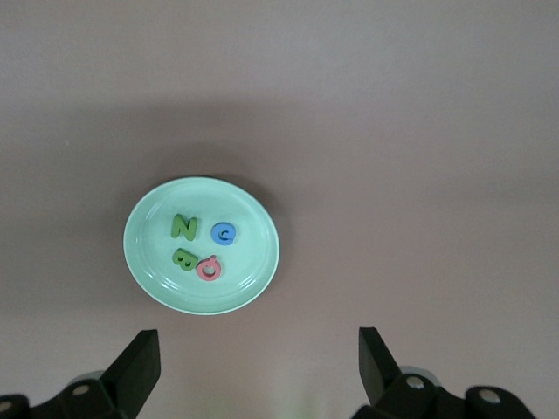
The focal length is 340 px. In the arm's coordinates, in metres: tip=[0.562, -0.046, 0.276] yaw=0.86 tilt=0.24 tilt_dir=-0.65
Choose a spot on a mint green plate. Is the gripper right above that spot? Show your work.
Mint green plate: at (210, 200)
Where the gripper would land: (267, 179)
Gap right in the image ≈ -0.072 m
Gap up in the image ≈ -0.025 m
Image right, in the arm's axes = (cos(yaw), sin(yaw)) = (cos(0.86), sin(0.86)) = (0.652, 0.758)
Image up, in the arm's axes = (-sin(yaw), cos(yaw)) = (-0.758, 0.652)
Move = gap right * image right + gap up * image up = -0.072 * (0.652, 0.758) + (-0.025) * (-0.758, 0.652) = (-0.028, -0.071) m
New position = tip + move = (0.562, -0.046) + (-0.028, -0.071) = (0.534, -0.117) m
Distance to move = sqrt((-0.028)^2 + (-0.071)^2) = 0.076 m
Lined up (within 0.02 m)? 0.076 >= 0.02, so no
